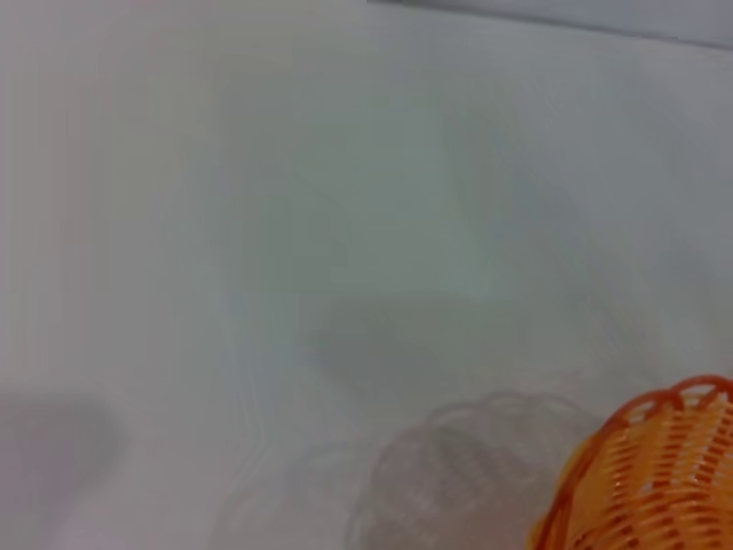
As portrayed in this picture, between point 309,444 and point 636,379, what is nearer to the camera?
point 309,444

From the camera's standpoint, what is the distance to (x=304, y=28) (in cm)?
35.7

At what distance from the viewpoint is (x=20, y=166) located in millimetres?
249

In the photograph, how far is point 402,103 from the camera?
14.46 inches

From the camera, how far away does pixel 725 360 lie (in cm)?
39.6

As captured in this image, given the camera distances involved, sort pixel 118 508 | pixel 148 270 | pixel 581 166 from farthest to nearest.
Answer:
pixel 581 166, pixel 148 270, pixel 118 508

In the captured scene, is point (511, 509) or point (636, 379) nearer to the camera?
point (511, 509)

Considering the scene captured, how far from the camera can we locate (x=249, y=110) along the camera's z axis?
0.314 m

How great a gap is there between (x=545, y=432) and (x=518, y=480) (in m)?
0.030

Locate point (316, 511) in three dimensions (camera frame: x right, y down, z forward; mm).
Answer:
(-14, 80, 240)

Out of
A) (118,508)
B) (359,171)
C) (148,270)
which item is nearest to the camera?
(118,508)

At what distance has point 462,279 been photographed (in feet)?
1.074

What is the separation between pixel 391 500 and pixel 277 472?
1.76 inches

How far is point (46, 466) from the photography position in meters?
0.208

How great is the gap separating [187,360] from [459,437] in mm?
114

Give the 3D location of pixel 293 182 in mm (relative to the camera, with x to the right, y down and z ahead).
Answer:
(-29, -42, 306)

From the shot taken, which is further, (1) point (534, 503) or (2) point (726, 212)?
(2) point (726, 212)

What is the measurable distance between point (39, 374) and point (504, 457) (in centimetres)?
18.0

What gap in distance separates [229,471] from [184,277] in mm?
73

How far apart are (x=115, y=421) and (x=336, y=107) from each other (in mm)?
187

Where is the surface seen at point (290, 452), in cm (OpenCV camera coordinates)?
(-2.4, 6.1, 24.6)

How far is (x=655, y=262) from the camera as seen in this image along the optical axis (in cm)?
40.8

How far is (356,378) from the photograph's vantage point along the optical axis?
0.896 ft
